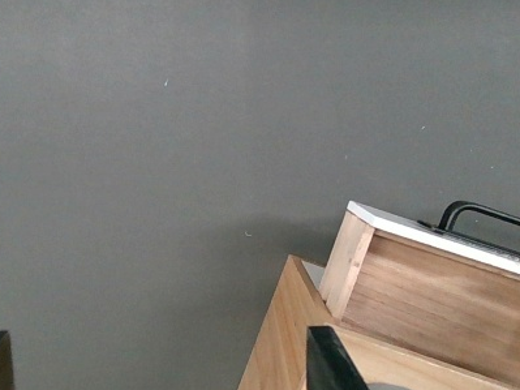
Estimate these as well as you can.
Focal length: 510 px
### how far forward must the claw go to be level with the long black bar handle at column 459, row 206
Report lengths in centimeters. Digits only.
29.9

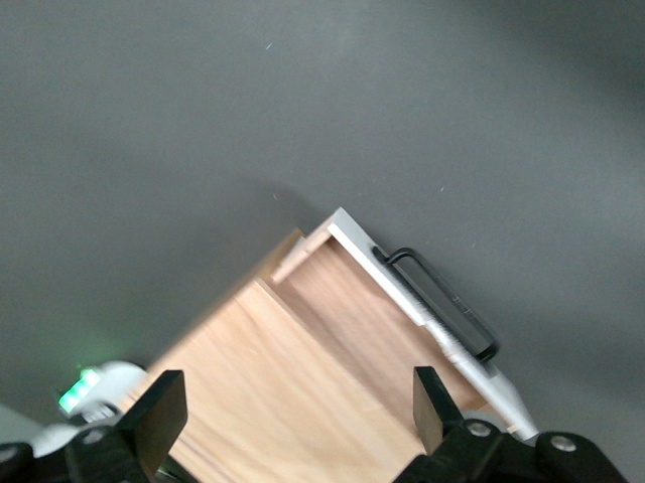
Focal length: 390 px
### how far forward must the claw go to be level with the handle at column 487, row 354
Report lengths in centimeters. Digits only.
27.6

